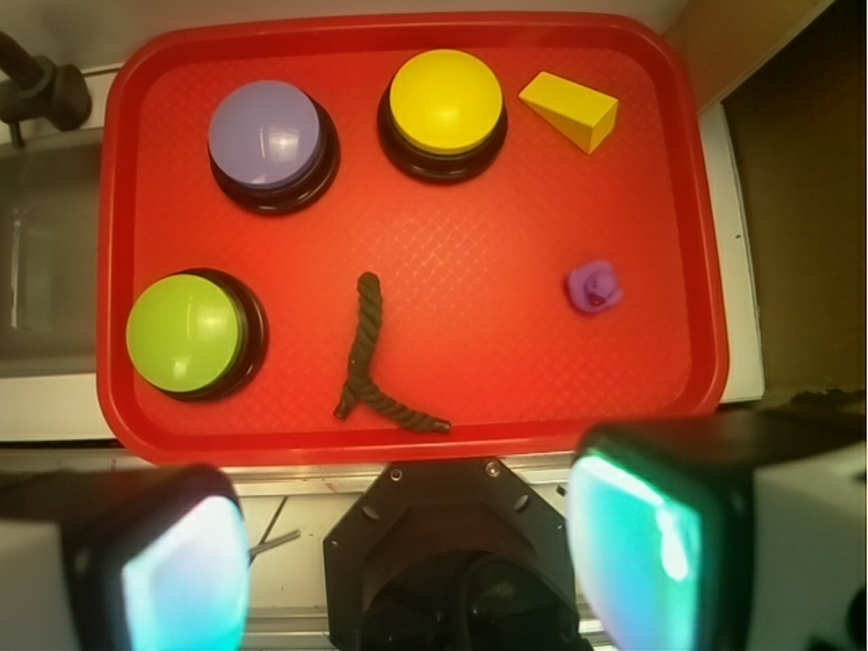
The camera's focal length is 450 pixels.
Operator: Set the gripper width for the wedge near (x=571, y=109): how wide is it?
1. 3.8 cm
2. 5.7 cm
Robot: 1
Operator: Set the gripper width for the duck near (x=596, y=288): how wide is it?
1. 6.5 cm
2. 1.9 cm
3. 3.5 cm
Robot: 3
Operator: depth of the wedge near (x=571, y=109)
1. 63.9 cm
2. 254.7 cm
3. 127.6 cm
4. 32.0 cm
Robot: 4
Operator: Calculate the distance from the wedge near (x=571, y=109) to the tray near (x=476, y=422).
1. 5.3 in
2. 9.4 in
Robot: 2
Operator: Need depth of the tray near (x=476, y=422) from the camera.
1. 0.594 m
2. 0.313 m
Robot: 2
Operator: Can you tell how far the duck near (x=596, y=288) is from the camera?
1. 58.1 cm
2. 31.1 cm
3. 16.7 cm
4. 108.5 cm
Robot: 2
